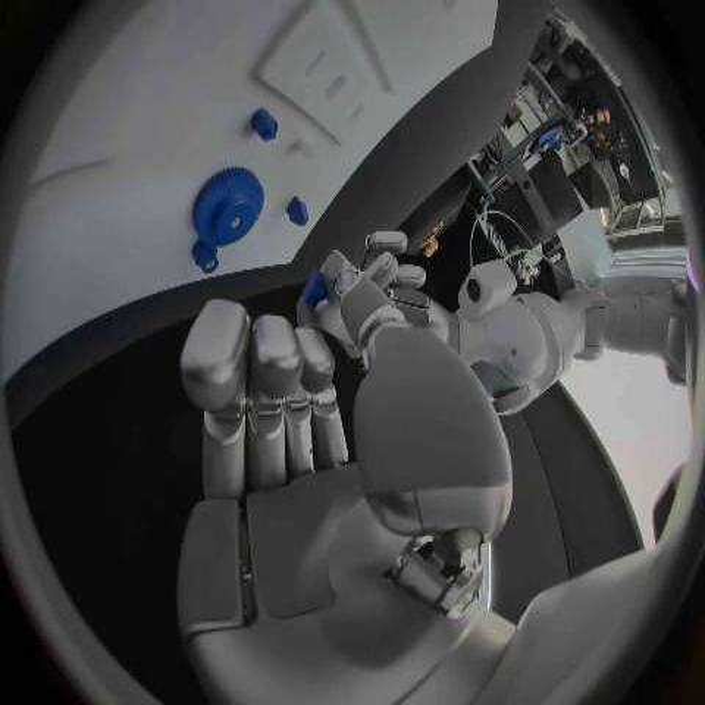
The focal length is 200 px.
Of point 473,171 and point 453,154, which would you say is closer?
point 453,154

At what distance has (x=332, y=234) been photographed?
332 mm

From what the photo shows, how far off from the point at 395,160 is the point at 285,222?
0.189 meters

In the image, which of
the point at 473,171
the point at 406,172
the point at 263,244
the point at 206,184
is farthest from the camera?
the point at 473,171

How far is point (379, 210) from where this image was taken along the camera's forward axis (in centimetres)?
37.5

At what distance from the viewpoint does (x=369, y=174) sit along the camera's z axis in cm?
24.1

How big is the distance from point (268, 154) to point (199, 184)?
0.186 ft

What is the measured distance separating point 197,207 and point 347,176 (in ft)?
0.593

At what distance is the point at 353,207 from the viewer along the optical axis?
298 millimetres

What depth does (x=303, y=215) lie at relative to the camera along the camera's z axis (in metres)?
0.187

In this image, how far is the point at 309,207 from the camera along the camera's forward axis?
0.218 meters

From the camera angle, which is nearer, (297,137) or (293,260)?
(297,137)

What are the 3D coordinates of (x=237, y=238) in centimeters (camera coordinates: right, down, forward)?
(-9.3, -7.8, 14.4)

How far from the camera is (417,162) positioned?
0.282m

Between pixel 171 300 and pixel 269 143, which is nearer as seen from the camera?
pixel 269 143

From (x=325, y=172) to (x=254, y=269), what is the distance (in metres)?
0.138

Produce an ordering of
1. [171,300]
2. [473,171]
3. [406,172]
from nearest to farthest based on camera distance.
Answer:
[171,300], [406,172], [473,171]

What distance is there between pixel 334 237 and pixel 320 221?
0.081 m

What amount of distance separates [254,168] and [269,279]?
0.192 metres

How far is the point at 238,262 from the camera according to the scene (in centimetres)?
20.3

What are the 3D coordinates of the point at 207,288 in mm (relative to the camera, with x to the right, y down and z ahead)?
(-164, -61, 198)

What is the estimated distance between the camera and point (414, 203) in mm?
472

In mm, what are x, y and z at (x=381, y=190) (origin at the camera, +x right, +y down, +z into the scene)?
(61, -228, 302)
